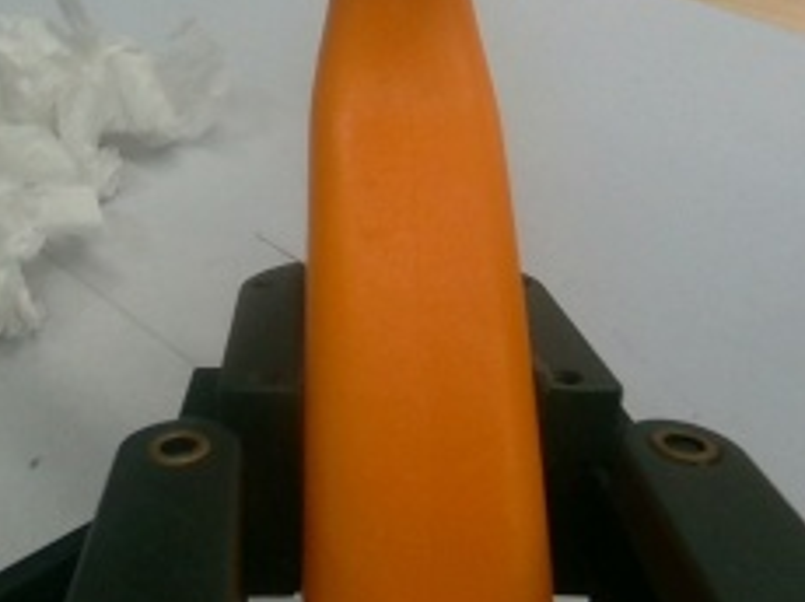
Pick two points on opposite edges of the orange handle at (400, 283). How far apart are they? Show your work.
Physical size ≈ 2.3 cm
Edges: (309, 283), (519, 283)
Apparent size = 519 − 309 = 210 px
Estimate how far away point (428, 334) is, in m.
0.078
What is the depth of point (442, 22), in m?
0.096
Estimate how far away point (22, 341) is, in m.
0.216
